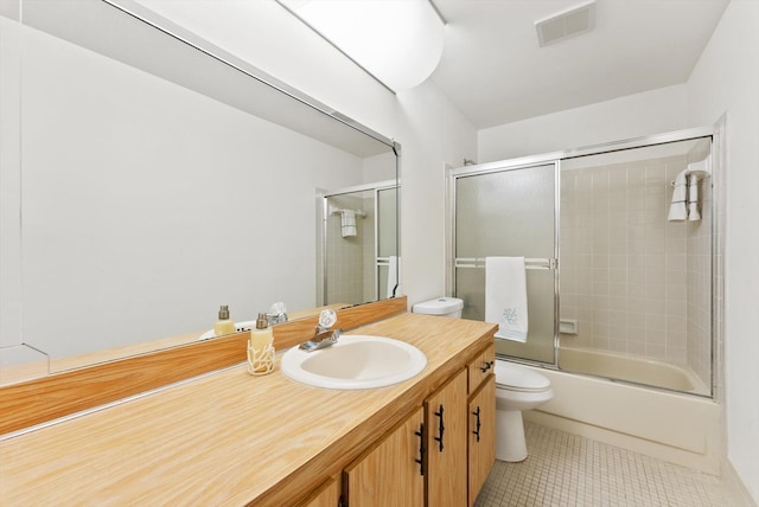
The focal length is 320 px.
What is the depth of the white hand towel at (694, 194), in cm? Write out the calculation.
Endpoints: (694, 172), (694, 221)
True size: about 28.6 cm
Apparent size = 221 - 172 = 49 px
Distance = focal length * true size / apparent size = 320 * 28.6 / 49 = 186.8 cm
